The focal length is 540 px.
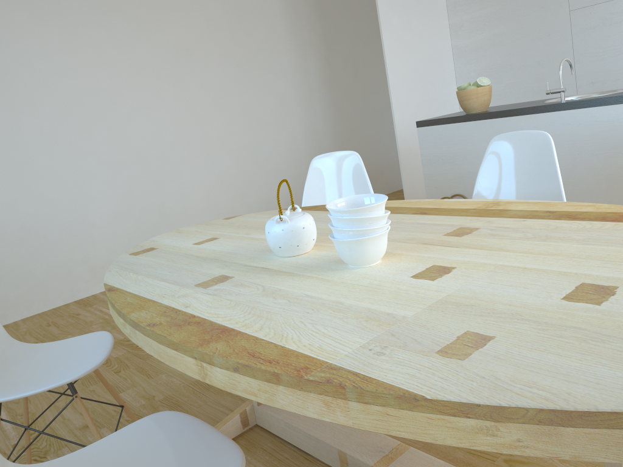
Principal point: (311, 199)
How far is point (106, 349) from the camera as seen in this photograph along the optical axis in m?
1.76

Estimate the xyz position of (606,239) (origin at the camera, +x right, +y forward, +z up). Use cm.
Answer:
(65, 119, -9)

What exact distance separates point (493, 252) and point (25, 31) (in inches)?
155

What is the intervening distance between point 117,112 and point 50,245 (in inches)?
46.1

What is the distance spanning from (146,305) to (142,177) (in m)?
3.42

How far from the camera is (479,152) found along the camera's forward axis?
3079 mm

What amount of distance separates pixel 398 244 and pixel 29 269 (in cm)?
345

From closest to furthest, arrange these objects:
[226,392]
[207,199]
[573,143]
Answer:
[226,392]
[573,143]
[207,199]

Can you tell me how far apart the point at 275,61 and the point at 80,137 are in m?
2.09

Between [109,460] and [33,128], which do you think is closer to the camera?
[109,460]

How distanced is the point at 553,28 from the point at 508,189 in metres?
2.81

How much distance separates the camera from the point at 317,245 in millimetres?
1589

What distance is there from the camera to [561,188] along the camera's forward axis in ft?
6.52

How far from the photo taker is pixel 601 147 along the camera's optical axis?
2.58m

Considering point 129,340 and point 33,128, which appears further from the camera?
point 33,128

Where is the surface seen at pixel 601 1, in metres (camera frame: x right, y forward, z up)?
(2.18, 4.05, 1.49)

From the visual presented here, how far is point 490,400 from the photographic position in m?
0.66

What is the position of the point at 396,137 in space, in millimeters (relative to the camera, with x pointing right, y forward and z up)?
(723, 4589, 532)

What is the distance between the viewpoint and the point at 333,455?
5.50ft

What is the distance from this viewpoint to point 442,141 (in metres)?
3.25

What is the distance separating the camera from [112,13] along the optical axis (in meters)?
4.35

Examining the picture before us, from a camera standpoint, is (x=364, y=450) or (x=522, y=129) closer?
(x=364, y=450)

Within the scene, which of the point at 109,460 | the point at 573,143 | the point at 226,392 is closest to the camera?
the point at 109,460
